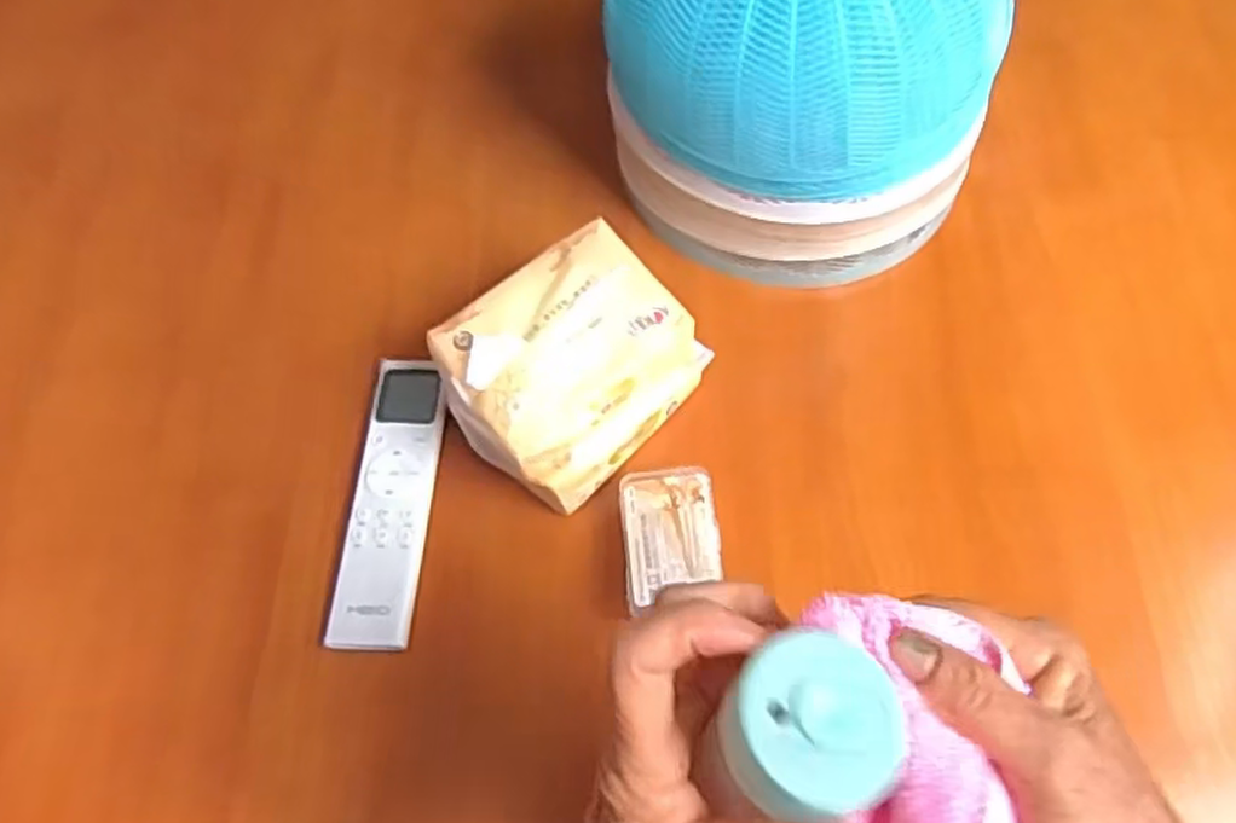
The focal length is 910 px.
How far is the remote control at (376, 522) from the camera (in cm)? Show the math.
Edge pixels: (419, 359), (360, 652)
True size across the line of sight: about 17.7 cm
Size in the image = sqrt((419 - 360)^2 + (652 - 359)^2) = 299 px
Distance = focal length * true size / size in the image = 910 * 17.7 / 299 = 53.9 cm
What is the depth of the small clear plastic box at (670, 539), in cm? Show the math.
Edge pixels: (637, 472), (637, 613)
True size across the line of sight: about 8.1 cm
Size in the image = 613 - 472 = 141 px
Distance = focal length * true size / size in the image = 910 * 8.1 / 141 = 52.3 cm
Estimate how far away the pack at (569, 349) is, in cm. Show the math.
Edge pixels: (473, 450), (659, 281)
True size across the line of sight: about 14.6 cm
Size in the image = sqrt((659 - 473)^2 + (450 - 281)^2) = 251 px
Distance = focal length * true size / size in the image = 910 * 14.6 / 251 = 52.9 cm
